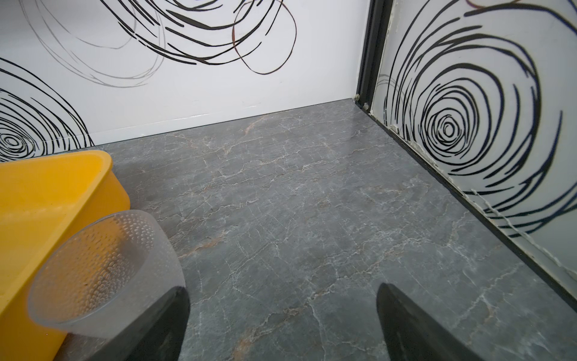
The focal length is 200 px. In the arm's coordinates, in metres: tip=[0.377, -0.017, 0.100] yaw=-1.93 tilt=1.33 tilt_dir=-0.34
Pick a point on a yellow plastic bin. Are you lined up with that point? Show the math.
Yellow plastic bin: pixel (61, 191)
Spot straight below the gripper: (290, 348)
Error right in the picture ~ -0.291 m
Error up in the picture ~ 0.154 m
Picture right, in the arm's axes = (cos(yaw), sin(yaw)) = (cos(-1.93), sin(-1.93)) = (-0.352, -0.936)
Picture up, in the arm's axes = (-sin(yaw), cos(yaw)) = (0.936, -0.352)
Move = error right * picture right + error up * picture up = -0.291 * (-0.352, -0.936) + 0.154 * (0.936, -0.352) = (0.247, 0.218) m
New position = tip + move = (0.377, -0.017) + (0.247, 0.218) = (0.624, 0.201) m
Distance to move = sqrt(0.247**2 + 0.218**2) = 0.329 m
Lined up (within 0.02 m)? 0.329 >= 0.02, so no
